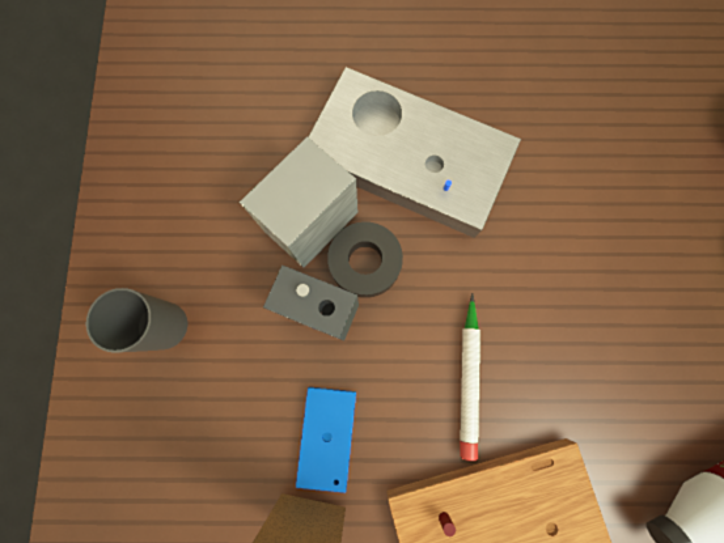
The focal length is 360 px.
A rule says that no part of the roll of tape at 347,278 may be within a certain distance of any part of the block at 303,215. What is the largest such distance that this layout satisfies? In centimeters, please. 0.6
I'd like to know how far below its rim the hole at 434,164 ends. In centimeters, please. 1.0
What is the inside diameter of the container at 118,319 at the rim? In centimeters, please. 4.7
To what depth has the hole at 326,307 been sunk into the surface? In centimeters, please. 2.1
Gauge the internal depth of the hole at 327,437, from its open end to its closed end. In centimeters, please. 0.4
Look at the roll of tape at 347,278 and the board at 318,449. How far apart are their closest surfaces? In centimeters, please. 8.8
